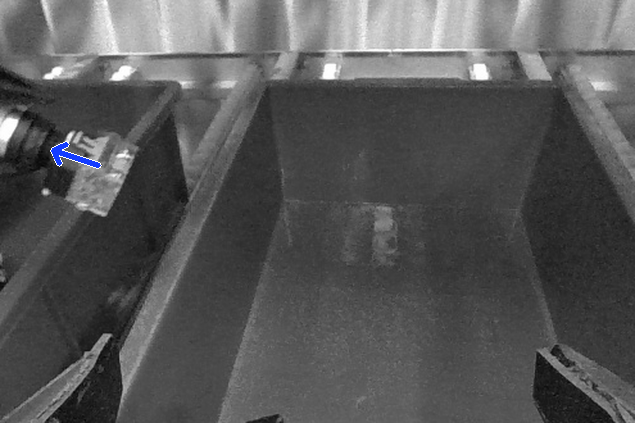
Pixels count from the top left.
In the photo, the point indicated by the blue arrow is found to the left of the gripper.
